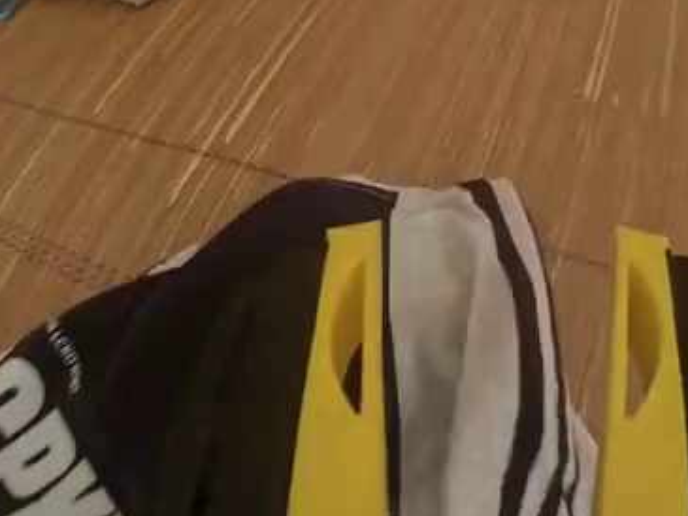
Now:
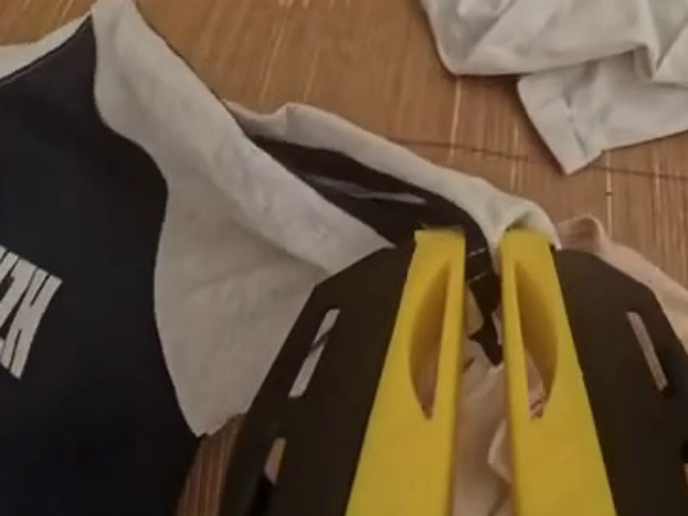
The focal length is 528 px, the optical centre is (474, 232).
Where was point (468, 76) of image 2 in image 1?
out of view
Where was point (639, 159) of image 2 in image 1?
out of view
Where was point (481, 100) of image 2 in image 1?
out of view
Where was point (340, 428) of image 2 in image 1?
on the gripper
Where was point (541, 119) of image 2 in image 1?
out of view
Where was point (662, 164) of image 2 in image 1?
out of view
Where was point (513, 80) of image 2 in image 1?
out of view
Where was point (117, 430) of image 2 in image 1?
out of view
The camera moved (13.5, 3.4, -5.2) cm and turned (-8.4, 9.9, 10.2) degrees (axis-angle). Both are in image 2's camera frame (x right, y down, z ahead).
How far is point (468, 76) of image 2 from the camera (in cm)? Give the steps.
In image 1: out of view, so can't triangulate
Depth: about 34.1 cm
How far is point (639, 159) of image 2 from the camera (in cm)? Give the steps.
In image 1: out of view, so can't triangulate
Depth: about 33.9 cm
